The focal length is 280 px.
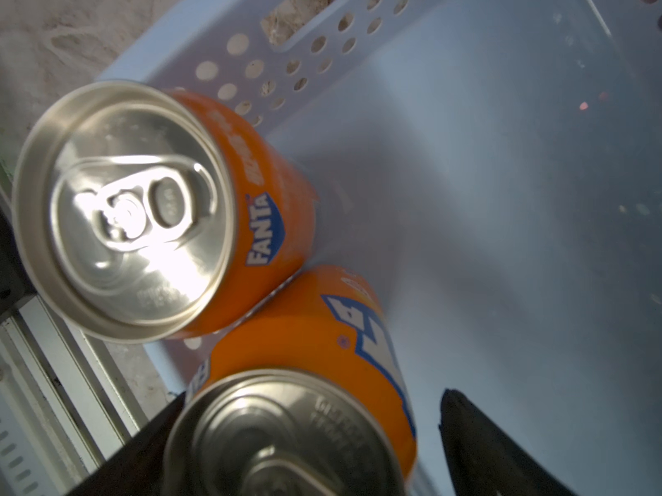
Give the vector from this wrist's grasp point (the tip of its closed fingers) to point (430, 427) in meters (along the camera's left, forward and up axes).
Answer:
(-0.063, 0.078, -0.052)

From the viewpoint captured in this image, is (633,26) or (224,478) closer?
(224,478)

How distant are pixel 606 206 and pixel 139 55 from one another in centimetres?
22.3

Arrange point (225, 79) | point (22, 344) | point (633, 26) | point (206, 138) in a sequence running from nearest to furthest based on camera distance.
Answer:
point (206, 138), point (225, 79), point (633, 26), point (22, 344)

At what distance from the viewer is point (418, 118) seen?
15.9cm

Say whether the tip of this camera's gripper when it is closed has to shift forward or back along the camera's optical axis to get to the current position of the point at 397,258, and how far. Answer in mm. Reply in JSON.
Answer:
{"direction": "forward", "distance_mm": 71}

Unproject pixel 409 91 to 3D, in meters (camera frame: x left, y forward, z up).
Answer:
(-0.044, 0.159, 0.082)

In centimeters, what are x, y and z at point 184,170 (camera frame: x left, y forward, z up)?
(3.2, 6.0, 1.6)

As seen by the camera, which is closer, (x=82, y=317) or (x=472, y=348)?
(x=82, y=317)

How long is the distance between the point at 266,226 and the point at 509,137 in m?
0.152

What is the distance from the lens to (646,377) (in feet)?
0.517

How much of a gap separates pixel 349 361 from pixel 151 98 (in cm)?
7.0

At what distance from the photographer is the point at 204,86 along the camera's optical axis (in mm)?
109

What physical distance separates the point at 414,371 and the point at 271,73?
0.556ft

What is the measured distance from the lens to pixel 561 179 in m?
0.155

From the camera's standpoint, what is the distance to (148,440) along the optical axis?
7.1 cm

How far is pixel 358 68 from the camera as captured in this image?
0.159 meters

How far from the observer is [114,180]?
62 mm

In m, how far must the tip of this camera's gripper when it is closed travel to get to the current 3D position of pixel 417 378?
0.096

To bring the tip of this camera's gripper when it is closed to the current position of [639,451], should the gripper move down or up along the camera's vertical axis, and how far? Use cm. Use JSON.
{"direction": "down", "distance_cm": 5.5}

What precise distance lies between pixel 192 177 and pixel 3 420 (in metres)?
0.304

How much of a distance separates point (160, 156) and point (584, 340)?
0.703 ft

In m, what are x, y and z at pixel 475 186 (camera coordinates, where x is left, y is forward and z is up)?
(-0.081, 0.159, 0.032)

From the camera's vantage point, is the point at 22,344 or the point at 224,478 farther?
the point at 22,344

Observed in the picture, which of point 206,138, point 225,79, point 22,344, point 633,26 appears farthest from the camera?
point 22,344

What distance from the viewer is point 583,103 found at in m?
0.151

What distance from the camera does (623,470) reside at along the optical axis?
0.162 m
